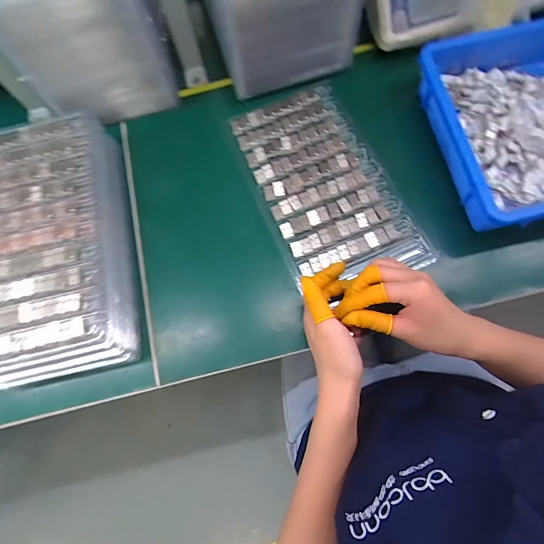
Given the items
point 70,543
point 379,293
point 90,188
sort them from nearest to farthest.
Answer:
point 379,293
point 90,188
point 70,543

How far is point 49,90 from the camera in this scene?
0.45 metres

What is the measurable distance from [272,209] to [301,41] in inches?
8.65

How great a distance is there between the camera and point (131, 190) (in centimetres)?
46.3

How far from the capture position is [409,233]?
0.42 metres

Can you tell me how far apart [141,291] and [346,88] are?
0.39 meters

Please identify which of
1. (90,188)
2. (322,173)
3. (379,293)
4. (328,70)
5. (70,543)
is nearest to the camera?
(379,293)

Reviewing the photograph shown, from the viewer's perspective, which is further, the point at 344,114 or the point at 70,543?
the point at 70,543

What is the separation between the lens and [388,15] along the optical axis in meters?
0.46

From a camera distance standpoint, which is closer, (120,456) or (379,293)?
(379,293)

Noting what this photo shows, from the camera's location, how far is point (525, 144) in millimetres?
424

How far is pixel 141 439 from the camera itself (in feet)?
3.53

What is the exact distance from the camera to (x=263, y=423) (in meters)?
1.11

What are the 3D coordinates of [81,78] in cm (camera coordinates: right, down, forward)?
(-24.3, -24.7, 44.5)

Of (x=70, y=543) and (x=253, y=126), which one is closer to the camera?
(x=253, y=126)

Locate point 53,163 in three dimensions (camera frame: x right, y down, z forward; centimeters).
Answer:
(-26.2, -13.0, 41.8)

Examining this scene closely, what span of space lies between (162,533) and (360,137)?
3.886 feet

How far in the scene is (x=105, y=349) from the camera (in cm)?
36.3

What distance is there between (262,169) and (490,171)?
0.919ft

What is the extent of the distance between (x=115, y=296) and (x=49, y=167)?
18.1 cm

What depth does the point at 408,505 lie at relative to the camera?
0.22 meters

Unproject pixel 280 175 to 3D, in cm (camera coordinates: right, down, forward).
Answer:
(1.1, -12.5, 45.2)

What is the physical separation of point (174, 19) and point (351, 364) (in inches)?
18.34
